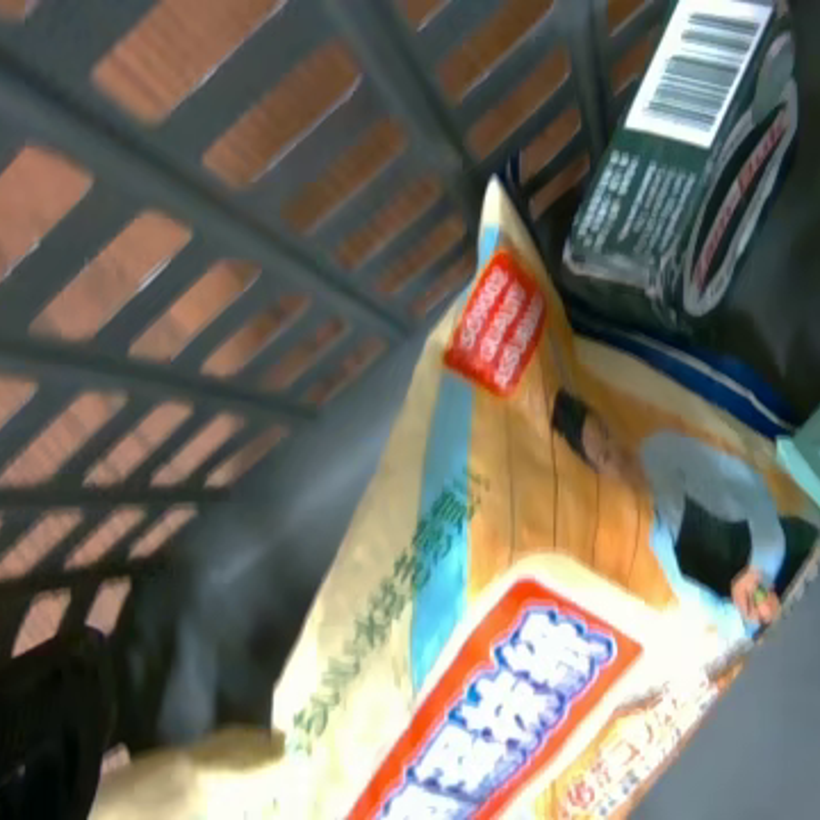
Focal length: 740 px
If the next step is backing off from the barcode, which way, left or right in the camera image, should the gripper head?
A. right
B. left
B. left
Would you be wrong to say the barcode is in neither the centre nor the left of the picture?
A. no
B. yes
A. no
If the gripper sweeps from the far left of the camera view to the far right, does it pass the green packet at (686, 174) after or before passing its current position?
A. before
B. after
B. after
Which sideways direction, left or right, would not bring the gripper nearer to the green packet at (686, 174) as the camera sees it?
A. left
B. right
A. left
